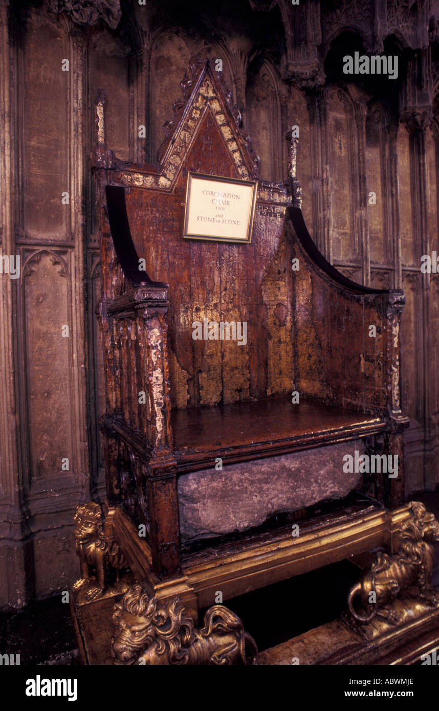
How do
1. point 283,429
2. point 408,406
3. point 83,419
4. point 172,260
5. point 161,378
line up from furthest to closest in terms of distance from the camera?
point 408,406
point 83,419
point 172,260
point 283,429
point 161,378

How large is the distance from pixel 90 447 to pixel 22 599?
0.96m

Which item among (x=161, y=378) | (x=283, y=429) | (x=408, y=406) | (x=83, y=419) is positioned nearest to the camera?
(x=161, y=378)

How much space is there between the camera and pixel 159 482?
4.44 feet

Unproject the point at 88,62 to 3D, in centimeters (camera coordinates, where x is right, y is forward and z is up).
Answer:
(-92, 271, 205)

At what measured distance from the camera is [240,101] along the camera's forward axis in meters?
3.15

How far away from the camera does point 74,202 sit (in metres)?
2.61

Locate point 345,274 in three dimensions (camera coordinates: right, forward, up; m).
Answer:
(1.19, 3.67, 0.77)

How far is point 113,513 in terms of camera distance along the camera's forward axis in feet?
6.33

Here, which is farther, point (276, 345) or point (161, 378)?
point (276, 345)

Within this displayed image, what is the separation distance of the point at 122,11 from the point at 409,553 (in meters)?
3.78

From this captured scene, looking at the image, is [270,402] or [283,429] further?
[270,402]

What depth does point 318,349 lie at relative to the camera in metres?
2.34

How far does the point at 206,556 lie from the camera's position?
1.49m

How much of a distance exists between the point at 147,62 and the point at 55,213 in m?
1.36

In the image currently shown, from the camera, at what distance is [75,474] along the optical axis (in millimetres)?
2639

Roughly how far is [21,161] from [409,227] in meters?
3.69

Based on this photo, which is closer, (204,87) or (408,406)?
(204,87)

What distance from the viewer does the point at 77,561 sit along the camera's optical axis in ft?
8.42

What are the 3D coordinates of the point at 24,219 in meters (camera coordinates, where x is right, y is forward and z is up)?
(-1.26, 2.51, 0.88)

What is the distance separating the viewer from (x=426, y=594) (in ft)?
5.60

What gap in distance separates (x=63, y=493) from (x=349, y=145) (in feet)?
12.9

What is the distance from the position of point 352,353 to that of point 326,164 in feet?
7.35
